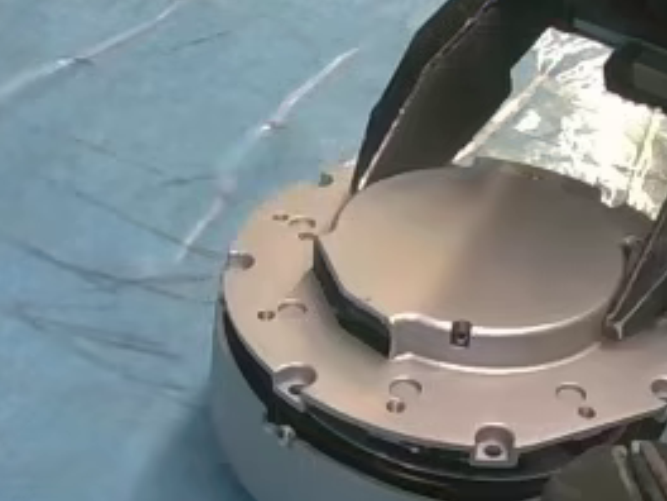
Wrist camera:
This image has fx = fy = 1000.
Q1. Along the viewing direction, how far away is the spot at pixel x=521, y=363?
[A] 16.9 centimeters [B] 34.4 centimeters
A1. [A]

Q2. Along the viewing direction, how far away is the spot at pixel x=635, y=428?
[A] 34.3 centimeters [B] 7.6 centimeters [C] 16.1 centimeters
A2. [C]

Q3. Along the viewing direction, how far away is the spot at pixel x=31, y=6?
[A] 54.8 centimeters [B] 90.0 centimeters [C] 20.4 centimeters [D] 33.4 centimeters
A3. [D]

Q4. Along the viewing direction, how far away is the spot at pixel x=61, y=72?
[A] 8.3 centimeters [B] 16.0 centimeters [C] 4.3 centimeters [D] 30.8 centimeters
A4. [D]

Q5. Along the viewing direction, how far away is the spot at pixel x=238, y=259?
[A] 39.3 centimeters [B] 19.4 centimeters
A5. [B]

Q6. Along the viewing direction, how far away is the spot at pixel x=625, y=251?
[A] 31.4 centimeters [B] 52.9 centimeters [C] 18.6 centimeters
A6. [C]

